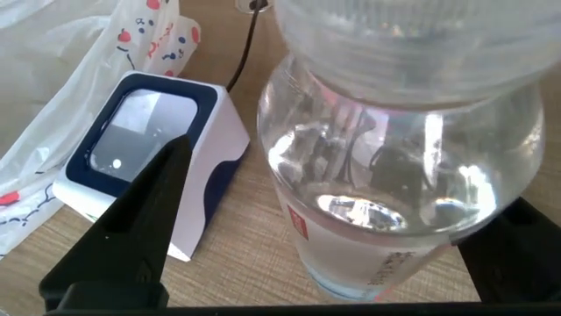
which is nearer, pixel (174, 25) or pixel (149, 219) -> Closer: pixel (149, 219)
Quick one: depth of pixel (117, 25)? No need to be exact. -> That's 24 cm.
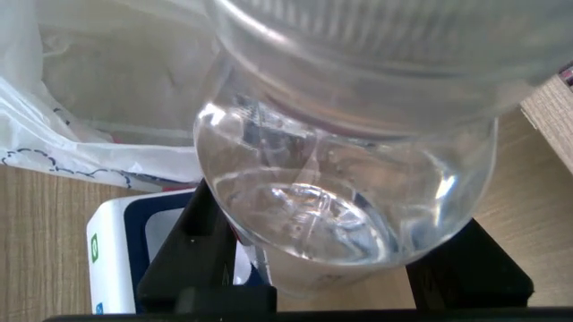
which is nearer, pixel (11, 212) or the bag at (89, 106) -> Closer: pixel (11, 212)
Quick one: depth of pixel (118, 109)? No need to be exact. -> That's 31 cm.
